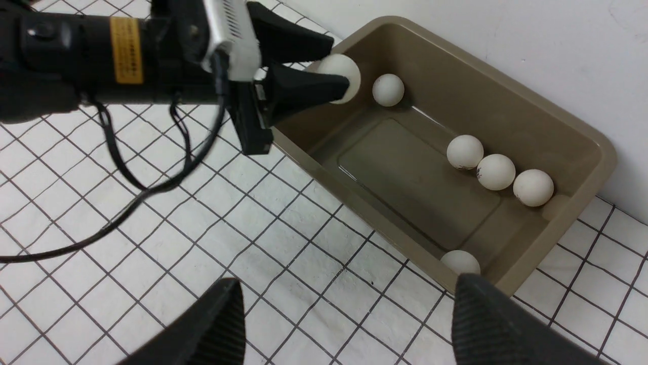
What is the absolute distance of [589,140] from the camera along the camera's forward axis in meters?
0.446

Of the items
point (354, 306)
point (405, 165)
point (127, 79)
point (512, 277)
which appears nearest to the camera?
point (127, 79)

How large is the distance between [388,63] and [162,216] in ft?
1.067

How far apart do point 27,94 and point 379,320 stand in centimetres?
34.0

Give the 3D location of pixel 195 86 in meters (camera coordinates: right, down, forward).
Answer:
(-0.093, -0.070, 0.311)

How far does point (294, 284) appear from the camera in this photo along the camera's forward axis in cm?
46.8

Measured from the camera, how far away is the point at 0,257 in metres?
0.482

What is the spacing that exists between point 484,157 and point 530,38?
12.9cm

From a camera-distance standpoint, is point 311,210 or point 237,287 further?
point 311,210

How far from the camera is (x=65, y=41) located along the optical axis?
0.862 feet

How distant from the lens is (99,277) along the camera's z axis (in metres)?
0.475

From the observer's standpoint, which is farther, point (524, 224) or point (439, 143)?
point (439, 143)

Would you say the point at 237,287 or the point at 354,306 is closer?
the point at 237,287

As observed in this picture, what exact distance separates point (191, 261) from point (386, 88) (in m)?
0.300

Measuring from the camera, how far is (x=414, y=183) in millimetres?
531

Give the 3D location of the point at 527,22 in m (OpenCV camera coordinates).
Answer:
(0.187, -0.162, 0.444)

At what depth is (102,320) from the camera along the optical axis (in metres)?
0.453

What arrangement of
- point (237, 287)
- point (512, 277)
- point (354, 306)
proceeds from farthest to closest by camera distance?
point (354, 306) > point (512, 277) > point (237, 287)

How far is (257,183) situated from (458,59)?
263 mm

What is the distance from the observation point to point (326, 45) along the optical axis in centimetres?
38.1

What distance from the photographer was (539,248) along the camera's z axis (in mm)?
388

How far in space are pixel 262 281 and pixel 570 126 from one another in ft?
1.125

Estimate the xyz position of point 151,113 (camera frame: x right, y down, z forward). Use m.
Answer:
(-0.231, -0.097, 0.584)
